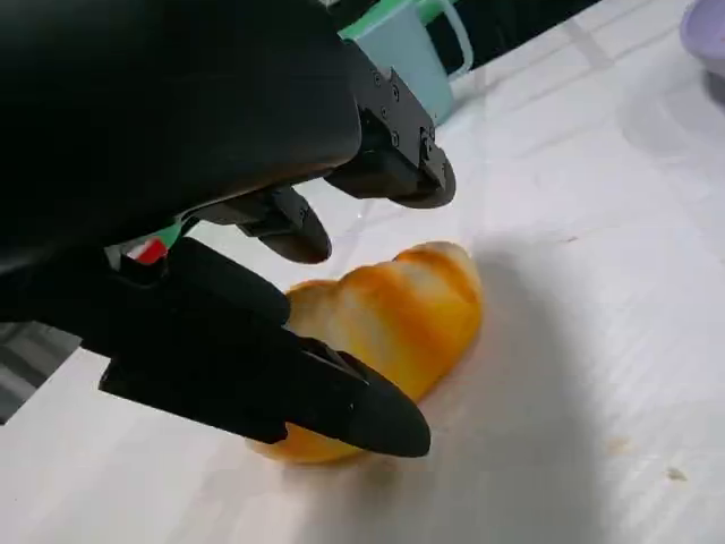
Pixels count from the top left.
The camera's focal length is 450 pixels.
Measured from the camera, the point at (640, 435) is 107 mm away.
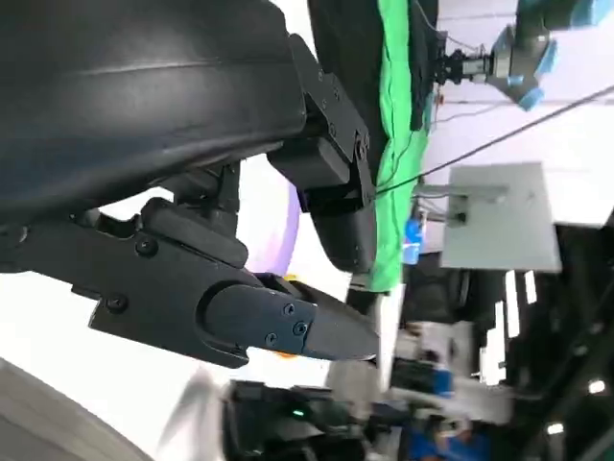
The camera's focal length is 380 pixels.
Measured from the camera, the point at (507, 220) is 1223 mm away.
